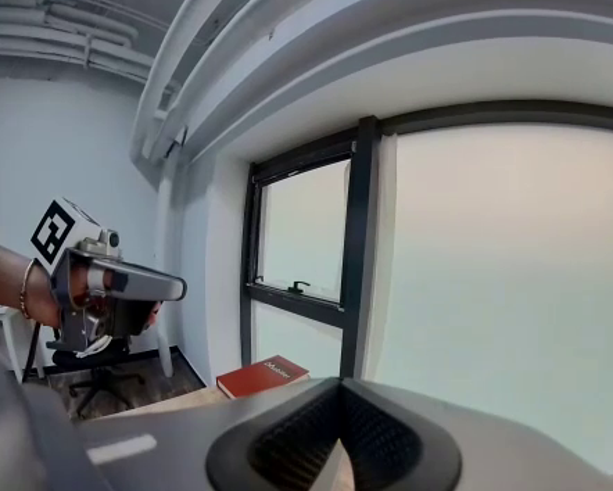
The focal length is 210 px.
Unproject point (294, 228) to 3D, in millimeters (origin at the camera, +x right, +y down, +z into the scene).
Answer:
(-69, -102, 1245)

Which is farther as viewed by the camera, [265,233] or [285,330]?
[265,233]

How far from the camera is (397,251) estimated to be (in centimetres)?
80.5

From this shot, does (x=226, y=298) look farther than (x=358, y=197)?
Yes

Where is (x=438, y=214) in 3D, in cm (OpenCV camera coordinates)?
(49.1, -13.2, 69.6)

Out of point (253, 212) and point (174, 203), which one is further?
point (174, 203)

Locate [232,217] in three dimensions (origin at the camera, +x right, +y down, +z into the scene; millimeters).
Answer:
(-503, -197, 1433)

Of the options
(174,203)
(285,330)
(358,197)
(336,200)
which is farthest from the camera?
(174,203)

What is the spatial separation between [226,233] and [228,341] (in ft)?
2.45

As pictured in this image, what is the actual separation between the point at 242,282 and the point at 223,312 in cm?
24.5

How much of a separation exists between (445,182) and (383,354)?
764mm

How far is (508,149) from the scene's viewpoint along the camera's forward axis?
0.52 m

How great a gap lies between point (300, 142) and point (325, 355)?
117.2 cm

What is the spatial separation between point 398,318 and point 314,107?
950 mm

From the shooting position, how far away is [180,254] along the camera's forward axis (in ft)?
5.98

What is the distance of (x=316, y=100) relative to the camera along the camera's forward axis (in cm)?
77.9

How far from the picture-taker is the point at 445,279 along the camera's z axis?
65.1 cm

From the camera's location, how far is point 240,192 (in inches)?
57.97

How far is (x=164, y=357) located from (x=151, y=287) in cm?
197.0

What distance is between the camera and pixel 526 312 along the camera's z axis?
1.412ft

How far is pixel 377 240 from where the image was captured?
0.85 metres

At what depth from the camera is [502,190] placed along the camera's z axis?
53.4 centimetres

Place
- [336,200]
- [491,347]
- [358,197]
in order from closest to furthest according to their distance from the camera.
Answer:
[491,347]
[358,197]
[336,200]
